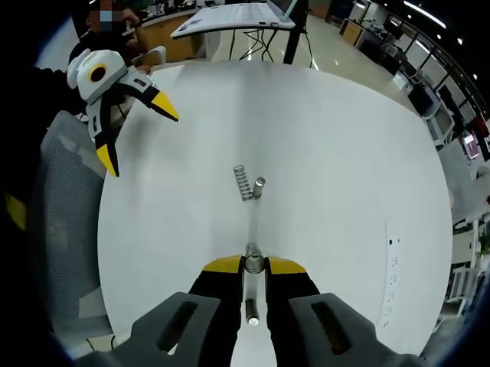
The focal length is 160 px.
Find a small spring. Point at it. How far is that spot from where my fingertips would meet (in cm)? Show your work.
Where the fingertips would meet: at (256, 261), depth ~ 12.5 cm
Small spring: at (239, 171), depth ~ 24.4 cm
Forward = object depth - fingertip depth = 24.4 - 12.5 = 11.9 cm
Right of the fingertips ~ -2.3 cm
Down from the fingertips ~ -8.5 cm
Total distance = sqrt(forward**2 + right**2 + down**2) = sqrt(11.9**2 + (-2.3)**2 + (-8.5)**2) = 14.8 cm
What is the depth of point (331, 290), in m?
0.20
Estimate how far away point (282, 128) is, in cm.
27.9
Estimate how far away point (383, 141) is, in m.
0.30
